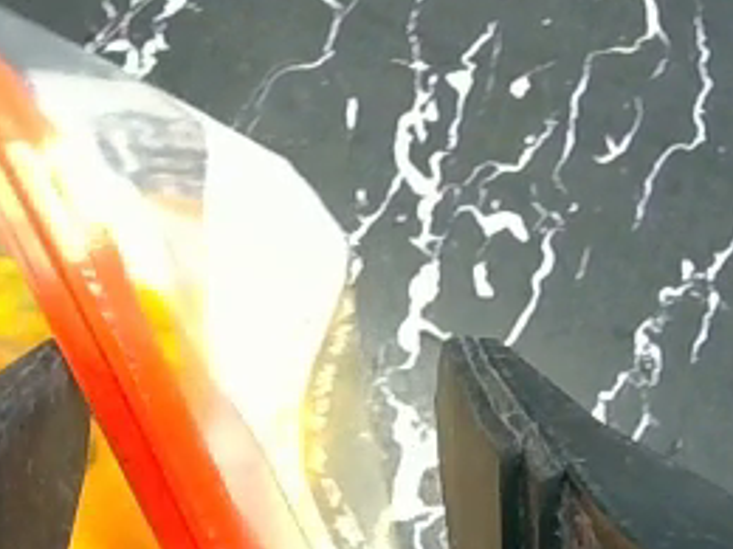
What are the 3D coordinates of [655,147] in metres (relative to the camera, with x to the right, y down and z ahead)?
(0.099, -0.044, 0.383)

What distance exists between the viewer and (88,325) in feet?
0.44

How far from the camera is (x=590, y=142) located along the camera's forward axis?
378mm

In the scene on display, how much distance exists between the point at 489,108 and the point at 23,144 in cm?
25.4

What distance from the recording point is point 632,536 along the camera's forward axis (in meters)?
0.08

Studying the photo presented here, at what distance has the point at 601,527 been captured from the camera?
8.4 cm

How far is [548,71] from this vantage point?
37.8 centimetres

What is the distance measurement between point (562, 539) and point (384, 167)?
27.3 centimetres

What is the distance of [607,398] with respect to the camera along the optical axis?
0.37m

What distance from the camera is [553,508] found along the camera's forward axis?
9.8 cm

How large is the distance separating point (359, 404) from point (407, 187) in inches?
2.82

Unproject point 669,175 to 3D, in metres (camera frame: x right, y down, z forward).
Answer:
(0.104, -0.034, 0.383)

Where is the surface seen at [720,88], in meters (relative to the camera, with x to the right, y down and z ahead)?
(0.124, -0.066, 0.392)

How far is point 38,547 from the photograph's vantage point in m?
0.12

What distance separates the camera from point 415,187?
0.36 m
